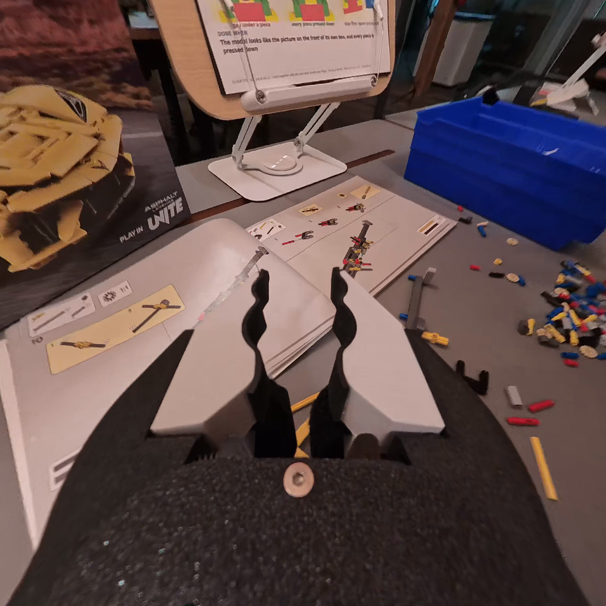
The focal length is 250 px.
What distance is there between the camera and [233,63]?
27.4 centimetres

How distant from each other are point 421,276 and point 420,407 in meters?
0.277

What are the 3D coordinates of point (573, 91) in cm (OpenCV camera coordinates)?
(96.6, -75.6, 91.0)

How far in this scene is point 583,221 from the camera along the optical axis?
316 millimetres

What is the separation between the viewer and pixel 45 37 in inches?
7.37

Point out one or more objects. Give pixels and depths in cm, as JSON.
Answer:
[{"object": "grey beam assembly", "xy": [417, 301], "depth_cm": 27.6}, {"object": "blue bin", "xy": [511, 170], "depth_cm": 34.6}, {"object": "open instruction booklet", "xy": [295, 295], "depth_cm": 26.6}, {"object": "yellow axle", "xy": [543, 466], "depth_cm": 18.5}, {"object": "white document stand", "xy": [279, 170], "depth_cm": 45.4}]

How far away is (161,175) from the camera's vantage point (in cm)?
30.1

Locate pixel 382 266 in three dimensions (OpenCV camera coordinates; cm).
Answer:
(9.8, -4.5, 31.4)

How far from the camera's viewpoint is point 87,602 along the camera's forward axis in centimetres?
3.6

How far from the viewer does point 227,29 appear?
26.3cm

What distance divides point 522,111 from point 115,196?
659mm

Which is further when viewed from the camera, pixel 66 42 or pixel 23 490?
pixel 66 42

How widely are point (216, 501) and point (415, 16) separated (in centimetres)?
638.5

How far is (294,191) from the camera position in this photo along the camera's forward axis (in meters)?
0.430

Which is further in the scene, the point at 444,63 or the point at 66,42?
the point at 444,63

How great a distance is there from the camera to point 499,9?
3.972 m

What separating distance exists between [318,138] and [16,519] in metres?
0.702

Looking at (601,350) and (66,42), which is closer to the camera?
(66,42)
